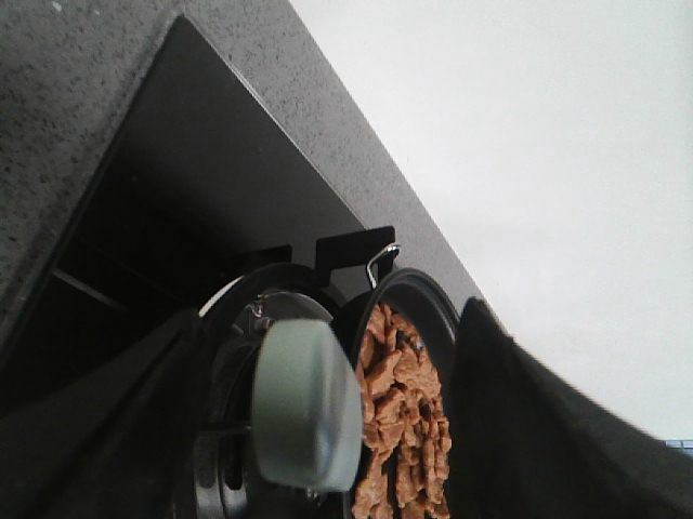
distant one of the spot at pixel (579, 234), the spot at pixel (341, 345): the spot at pixel (579, 234)
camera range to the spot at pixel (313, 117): 0.376m
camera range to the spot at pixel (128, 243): 0.217m
